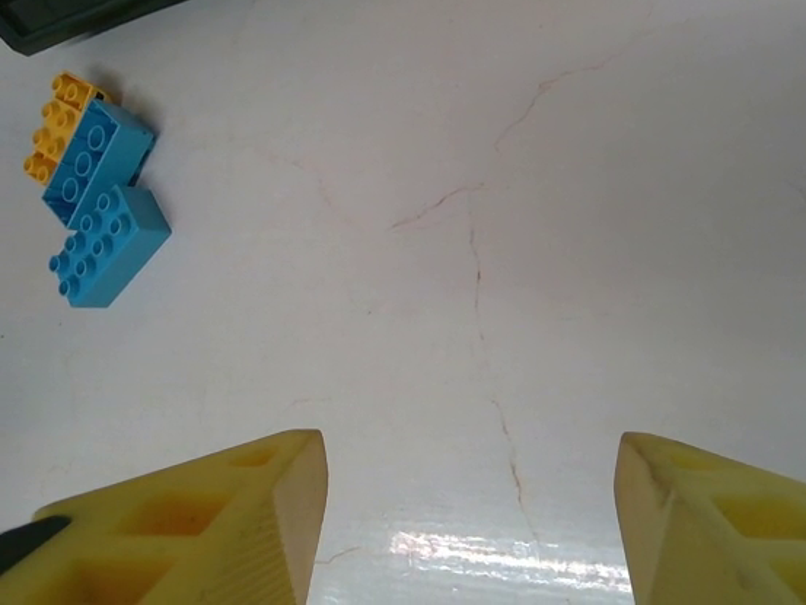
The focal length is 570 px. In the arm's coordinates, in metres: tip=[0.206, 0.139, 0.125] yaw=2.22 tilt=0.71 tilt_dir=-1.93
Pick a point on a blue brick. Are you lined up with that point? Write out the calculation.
Blue brick: pixel (108, 149)
Spot straight below the gripper: (608, 387)
Error right in the picture ~ -0.245 m
Error up in the picture ~ 0.108 m
Picture right, in the arm's axes = (cos(yaw), sin(yaw)) = (cos(2.22), sin(2.22)) = (-0.605, 0.797)
Picture up, in the arm's axes = (-sin(yaw), cos(yaw)) = (-0.797, -0.605)
Move = error right * picture right + error up * picture up = -0.245 * (-0.605, 0.797) + 0.108 * (-0.797, -0.605) = (0.062, -0.261) m
Goal = tip + move = (0.206, 0.139) + (0.062, -0.261) = (0.268, -0.122) m
Distance to move = sqrt(0.062**2 + (-0.261)**2) = 0.268 m
Lined up (within 0.02 m)? 0.268 >= 0.02, so no
